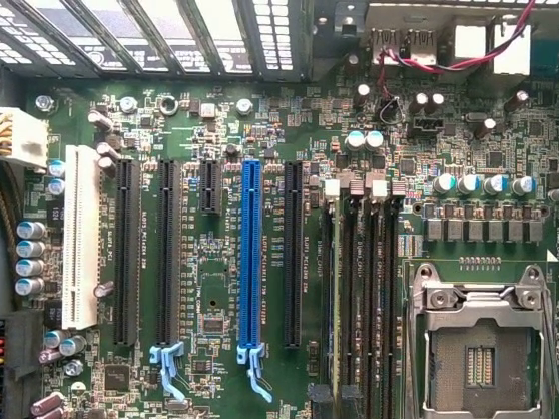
Question: Viewed upside down, would the empty processor socket look lower in the photo than the long blue slot strip?
Answer: no

Question: Which direction should the empty processor socket be nudged, left or right, to bring it sideways toward the long blue slot strip in the picture?
Answer: left

Question: If this image were projected onto a thin screen and watched from in front of the screen, would the empty processor socket appear to the left or right of the long blue slot strip?
Answer: right

